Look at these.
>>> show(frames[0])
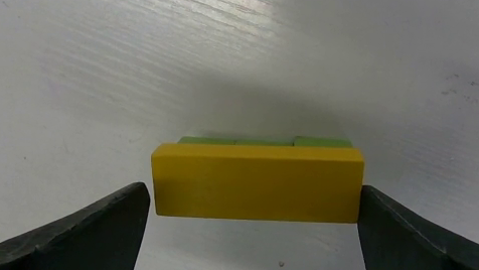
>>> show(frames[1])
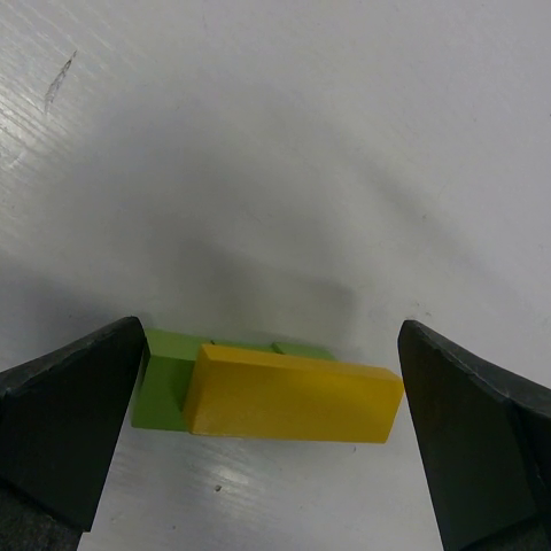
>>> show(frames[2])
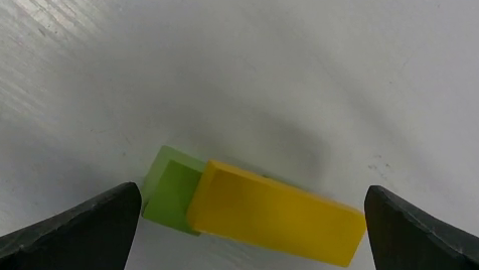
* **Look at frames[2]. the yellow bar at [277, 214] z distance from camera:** 15.7 centimeters
